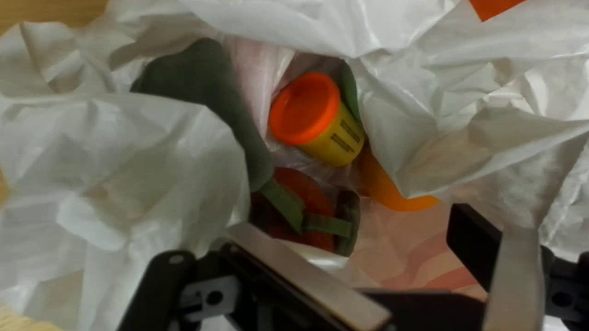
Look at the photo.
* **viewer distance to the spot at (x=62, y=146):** 12 centimeters
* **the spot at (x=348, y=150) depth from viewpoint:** 21 centimeters
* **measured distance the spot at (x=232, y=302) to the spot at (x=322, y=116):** 11 centimeters
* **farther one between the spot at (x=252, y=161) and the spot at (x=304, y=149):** The spot at (x=304, y=149)
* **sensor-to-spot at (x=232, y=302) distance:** 11 centimeters
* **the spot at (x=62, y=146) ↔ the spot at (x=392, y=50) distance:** 13 centimeters
